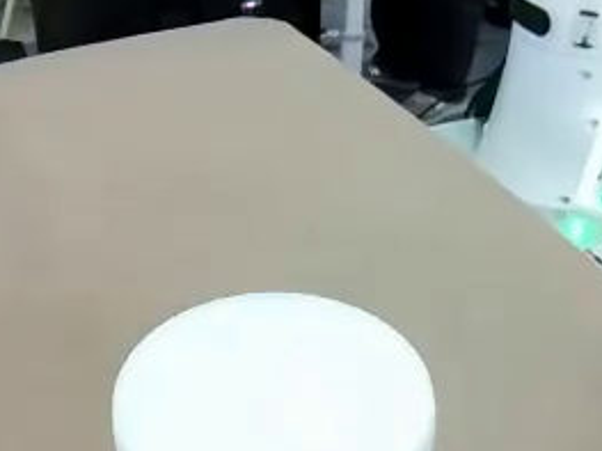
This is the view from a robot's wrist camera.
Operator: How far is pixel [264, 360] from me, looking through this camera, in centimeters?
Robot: 13.0
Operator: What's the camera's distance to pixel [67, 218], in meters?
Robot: 0.477
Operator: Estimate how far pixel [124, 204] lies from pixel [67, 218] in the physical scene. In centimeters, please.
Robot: 3.5
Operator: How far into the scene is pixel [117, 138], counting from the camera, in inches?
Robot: 22.1
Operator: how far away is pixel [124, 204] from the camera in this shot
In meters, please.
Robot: 0.490
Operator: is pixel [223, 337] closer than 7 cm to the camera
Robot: No
